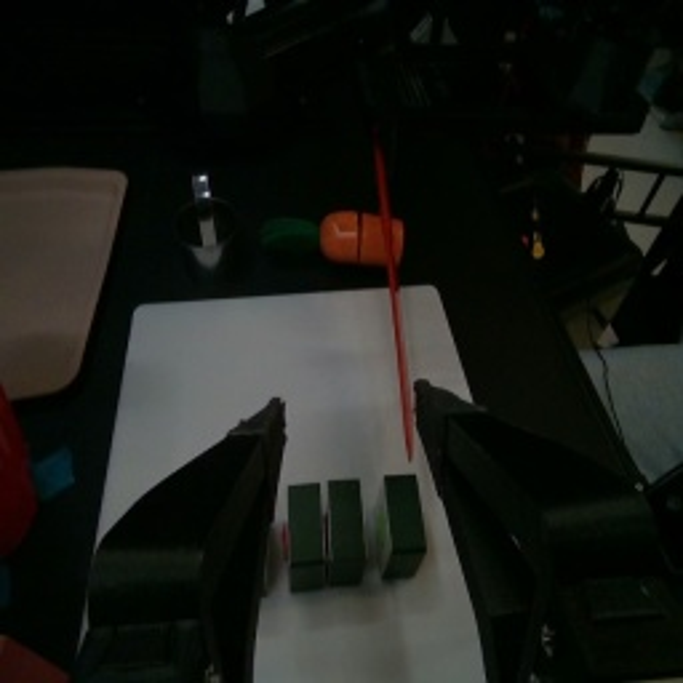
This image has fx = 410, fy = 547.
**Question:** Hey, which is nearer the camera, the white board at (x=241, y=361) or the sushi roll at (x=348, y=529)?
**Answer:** The sushi roll.

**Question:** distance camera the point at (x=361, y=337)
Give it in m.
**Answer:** 0.319 meters.

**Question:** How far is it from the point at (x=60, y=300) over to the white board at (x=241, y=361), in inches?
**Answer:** 6.4 inches.

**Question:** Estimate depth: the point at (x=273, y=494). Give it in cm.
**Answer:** 12.7 centimeters.

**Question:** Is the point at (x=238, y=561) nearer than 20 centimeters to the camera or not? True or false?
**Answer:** True.

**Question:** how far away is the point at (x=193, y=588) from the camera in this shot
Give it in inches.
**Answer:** 2.7 inches.

